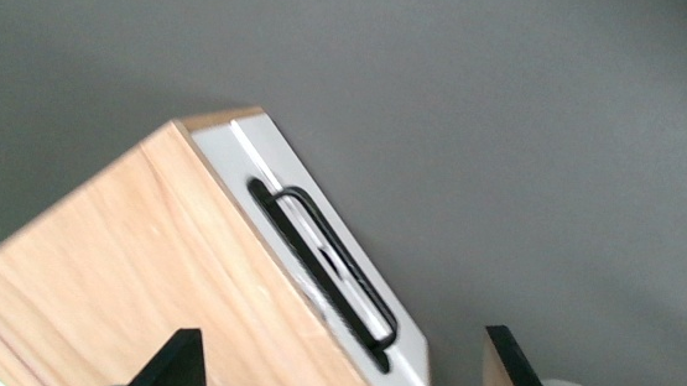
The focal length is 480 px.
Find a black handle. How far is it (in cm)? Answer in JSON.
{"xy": [267, 202], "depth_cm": 39.4}
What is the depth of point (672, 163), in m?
0.523
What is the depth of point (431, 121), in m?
0.534
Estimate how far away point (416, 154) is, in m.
0.541
